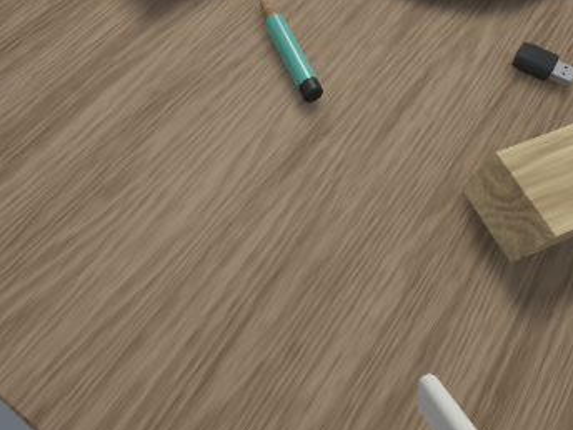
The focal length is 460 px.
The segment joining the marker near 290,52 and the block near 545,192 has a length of 14.7 centimetres.
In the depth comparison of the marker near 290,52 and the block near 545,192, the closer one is the block.
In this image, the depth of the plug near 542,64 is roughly 27.9 centimetres.
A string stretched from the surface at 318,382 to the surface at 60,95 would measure 20.2 centimetres.
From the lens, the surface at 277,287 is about 21.4 centimetres away.
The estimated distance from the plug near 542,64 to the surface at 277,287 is 20.5 centimetres.
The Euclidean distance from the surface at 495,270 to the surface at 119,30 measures 24.7 centimetres.
